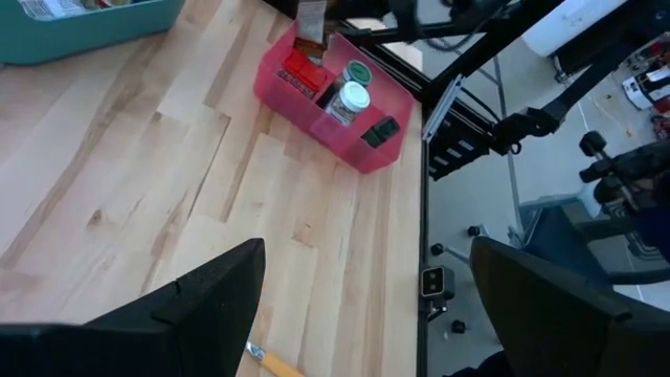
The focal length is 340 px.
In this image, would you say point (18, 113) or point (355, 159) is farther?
point (355, 159)

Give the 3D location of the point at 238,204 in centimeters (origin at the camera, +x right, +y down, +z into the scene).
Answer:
(-13.0, 1.7, 44.0)

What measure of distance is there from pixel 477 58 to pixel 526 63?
157.55 inches

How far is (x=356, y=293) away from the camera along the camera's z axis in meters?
0.484

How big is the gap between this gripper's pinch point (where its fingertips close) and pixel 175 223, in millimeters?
343

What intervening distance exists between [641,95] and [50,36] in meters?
6.685

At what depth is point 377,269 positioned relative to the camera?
52.1 centimetres

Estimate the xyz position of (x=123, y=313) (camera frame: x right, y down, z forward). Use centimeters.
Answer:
(-3.9, 2.2, 6.1)

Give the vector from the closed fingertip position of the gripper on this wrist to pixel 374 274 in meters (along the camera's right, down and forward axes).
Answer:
(0.045, 0.107, 0.403)

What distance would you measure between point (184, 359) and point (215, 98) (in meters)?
0.476

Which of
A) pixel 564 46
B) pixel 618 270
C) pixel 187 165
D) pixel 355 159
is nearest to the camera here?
pixel 187 165

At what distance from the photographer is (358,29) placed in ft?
2.188

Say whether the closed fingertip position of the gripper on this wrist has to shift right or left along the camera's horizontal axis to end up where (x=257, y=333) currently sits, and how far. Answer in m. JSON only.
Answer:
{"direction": "left", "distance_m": 0.104}

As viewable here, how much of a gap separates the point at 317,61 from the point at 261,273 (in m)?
0.464

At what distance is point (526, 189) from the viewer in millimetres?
2697

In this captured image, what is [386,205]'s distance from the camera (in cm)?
58.5

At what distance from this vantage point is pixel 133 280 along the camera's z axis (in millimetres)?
346

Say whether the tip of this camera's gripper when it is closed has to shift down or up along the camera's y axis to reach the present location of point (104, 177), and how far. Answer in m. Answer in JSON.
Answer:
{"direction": "up", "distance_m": 0.035}

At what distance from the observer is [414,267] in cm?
56.3

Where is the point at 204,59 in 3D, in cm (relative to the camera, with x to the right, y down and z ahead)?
(-19.8, -19.7, 50.1)

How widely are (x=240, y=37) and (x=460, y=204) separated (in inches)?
73.42

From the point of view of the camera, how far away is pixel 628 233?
1500 millimetres

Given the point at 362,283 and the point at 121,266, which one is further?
the point at 362,283

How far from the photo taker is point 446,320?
1.672 meters

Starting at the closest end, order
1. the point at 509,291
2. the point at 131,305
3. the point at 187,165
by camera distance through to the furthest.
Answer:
the point at 131,305
the point at 509,291
the point at 187,165

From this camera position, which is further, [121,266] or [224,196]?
[224,196]

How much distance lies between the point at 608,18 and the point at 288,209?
16.116ft
